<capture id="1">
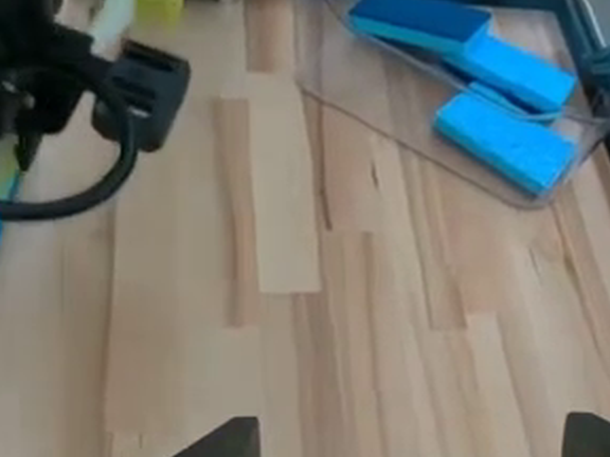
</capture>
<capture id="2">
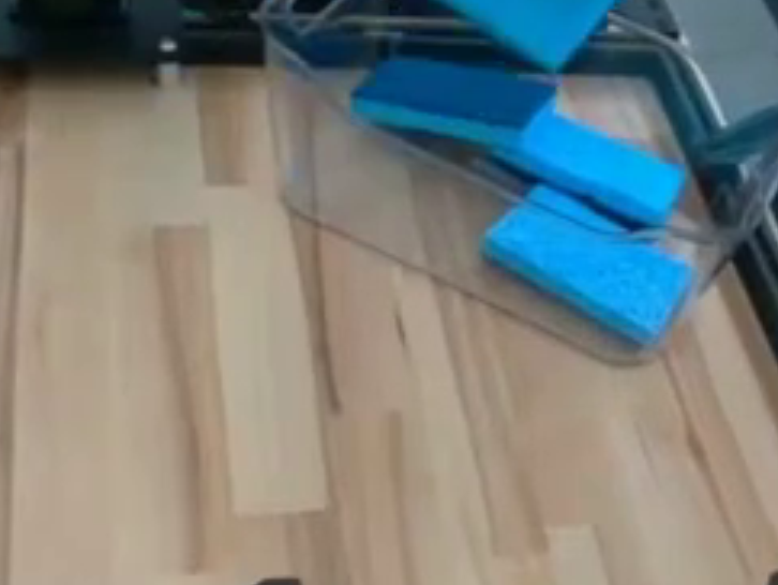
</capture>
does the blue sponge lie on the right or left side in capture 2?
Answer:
Right.
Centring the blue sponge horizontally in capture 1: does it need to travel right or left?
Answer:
Left.
